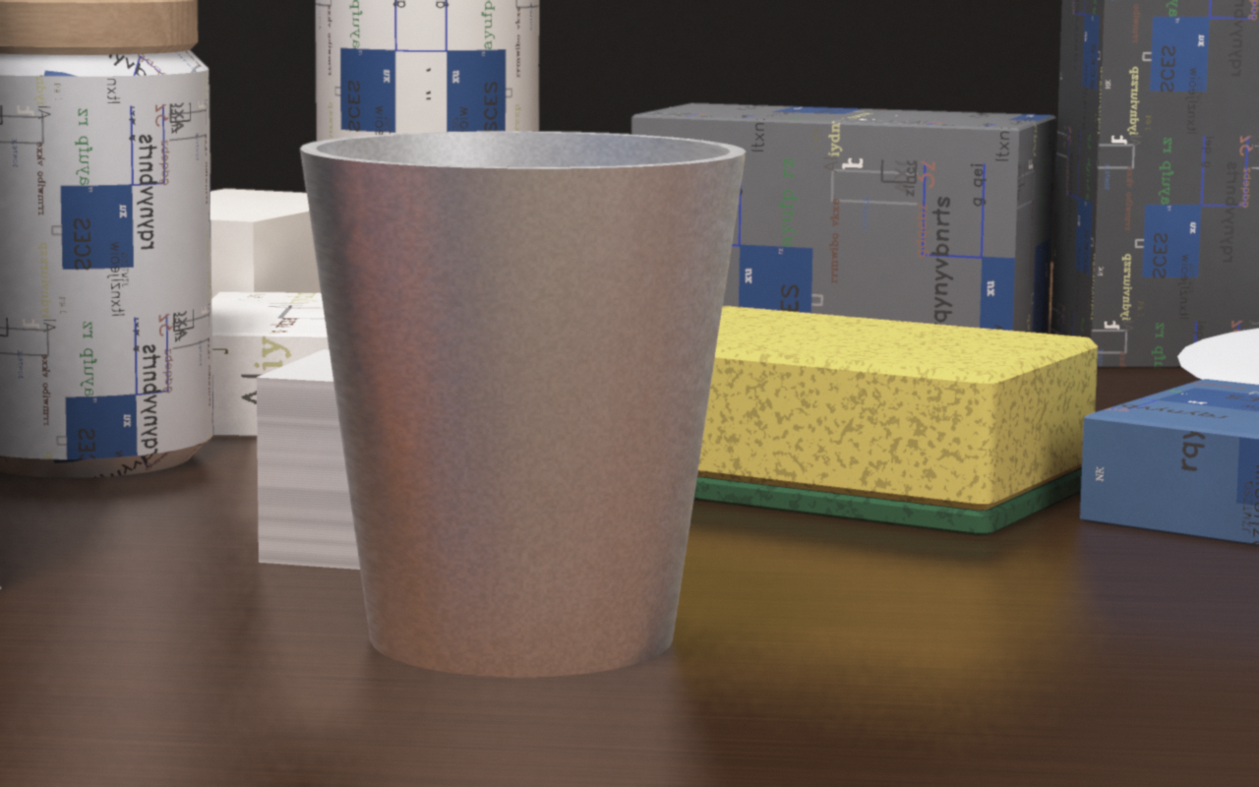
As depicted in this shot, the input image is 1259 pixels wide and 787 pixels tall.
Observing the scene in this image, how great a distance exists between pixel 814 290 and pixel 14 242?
0.305 metres

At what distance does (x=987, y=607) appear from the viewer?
0.604 meters

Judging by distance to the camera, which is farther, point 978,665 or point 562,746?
point 978,665

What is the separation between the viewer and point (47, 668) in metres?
0.548

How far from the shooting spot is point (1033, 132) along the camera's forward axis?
92.3 centimetres

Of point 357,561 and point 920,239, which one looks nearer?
point 357,561

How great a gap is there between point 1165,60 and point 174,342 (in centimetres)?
34.8

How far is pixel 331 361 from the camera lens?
0.557 metres

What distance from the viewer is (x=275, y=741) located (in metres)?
0.502

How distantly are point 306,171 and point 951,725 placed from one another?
0.161 metres

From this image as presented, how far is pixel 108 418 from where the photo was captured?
0.723 m

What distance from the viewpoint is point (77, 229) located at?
2.340 ft

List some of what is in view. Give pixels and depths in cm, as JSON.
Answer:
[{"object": "sponge", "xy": [894, 420], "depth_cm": 67.8}, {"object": "cup", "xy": [521, 384], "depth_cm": 52.8}]

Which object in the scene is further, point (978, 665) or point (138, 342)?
point (138, 342)

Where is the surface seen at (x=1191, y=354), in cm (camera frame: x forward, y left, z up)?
(83.0, -16.4, 1.1)

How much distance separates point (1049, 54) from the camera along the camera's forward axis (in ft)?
17.055

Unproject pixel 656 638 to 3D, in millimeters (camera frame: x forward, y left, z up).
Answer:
(560, -5, -48)

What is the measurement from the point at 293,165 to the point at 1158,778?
4.108 m
